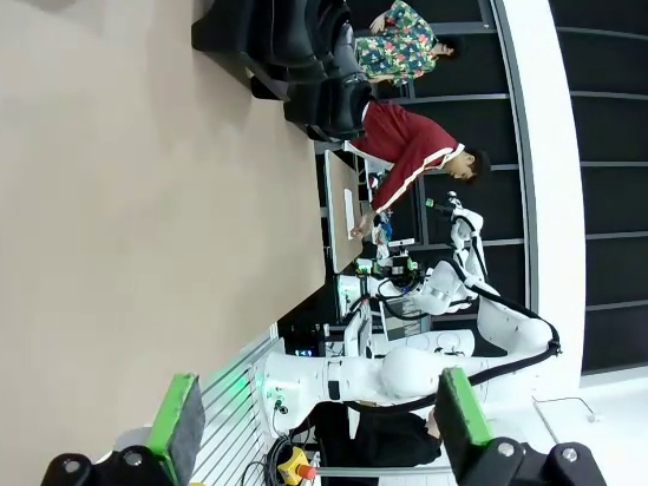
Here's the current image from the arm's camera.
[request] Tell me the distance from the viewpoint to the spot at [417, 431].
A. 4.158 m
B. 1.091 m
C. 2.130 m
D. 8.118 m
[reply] C
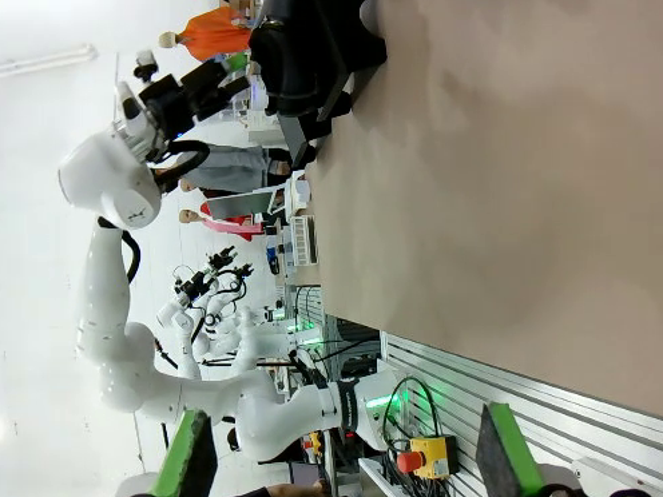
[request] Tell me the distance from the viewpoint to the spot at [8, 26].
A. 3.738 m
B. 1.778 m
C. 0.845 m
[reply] A
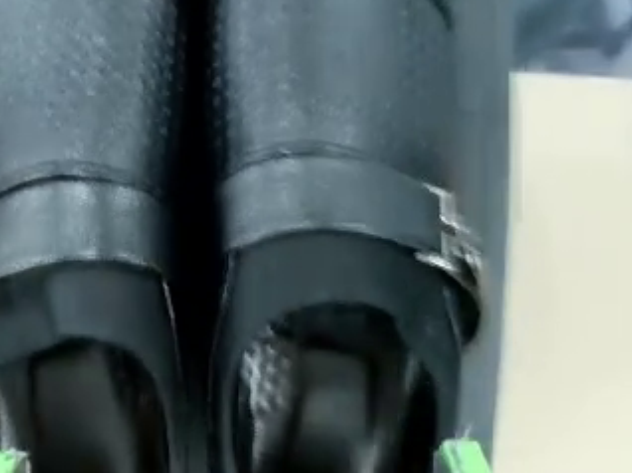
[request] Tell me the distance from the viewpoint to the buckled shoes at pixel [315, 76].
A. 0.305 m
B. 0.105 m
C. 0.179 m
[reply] C
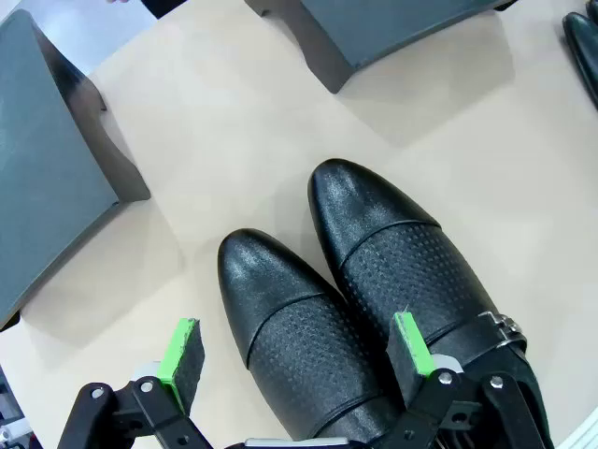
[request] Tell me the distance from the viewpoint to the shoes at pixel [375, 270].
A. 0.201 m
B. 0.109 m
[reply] A
